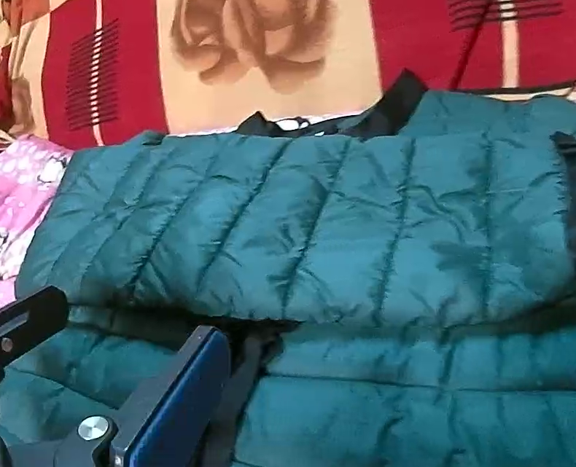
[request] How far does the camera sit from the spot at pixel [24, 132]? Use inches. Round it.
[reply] about 26 inches
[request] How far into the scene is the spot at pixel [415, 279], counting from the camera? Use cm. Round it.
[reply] about 21 centimeters
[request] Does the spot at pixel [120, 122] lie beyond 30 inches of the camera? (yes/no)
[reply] no
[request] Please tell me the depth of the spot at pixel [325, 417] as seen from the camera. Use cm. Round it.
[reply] about 18 centimeters
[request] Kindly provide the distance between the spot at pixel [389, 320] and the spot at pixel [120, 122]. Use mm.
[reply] about 473 millimeters
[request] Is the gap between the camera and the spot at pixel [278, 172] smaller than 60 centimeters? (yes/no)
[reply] yes
